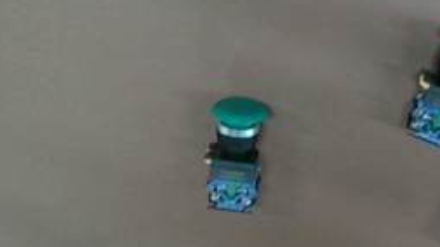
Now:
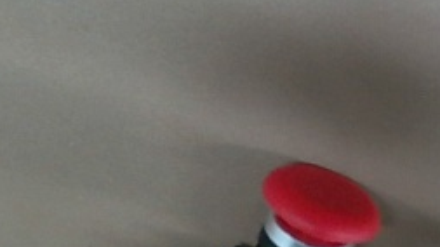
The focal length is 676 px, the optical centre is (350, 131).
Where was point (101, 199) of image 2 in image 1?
[355, 47]
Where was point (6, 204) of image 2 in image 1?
[306, 51]
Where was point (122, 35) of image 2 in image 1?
out of view
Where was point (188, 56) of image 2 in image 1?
out of view
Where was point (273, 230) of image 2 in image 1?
out of view
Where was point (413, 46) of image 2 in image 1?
out of view
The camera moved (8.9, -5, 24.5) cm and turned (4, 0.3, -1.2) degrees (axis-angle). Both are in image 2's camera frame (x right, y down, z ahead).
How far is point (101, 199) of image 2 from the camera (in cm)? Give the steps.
Match in image 1: (355, 47)
Lens distortion: small
With the camera's turn undone = (355, 47) rotated by (-4, -0.3, 1.2) degrees = (353, 95)
Parallax in x = 353 - 101 = 252 px
Pixels from centre = 353 - 350 = 3 px
Depth = (focal length * move right - pixels from centre * move ahead) / parallax = (676 * 8.9 - 3 * 24.5) / 252 = (6016.4 - 73.5) / 252 = 5942.9 / 252 = 23.6 cm
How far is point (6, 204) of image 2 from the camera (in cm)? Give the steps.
Match in image 1: (306, 51)
Lens distortion: small
With the camera's turn undone = (306, 51) rotated by (-4, -0.3, 1.2) degrees = (304, 98)
Parallax in x = 304 - 6 = 298 px
Pixels from centre = 304 - 350 = -46 px
Depth = (focal length * move right - pixels from centre * move ahead) / parallax = (676 * 8.9 - (-46) * 24.5) / 298 = (6016.4 - (-1127)) / 298 = 7143.4 / 298 = 24.0 cm
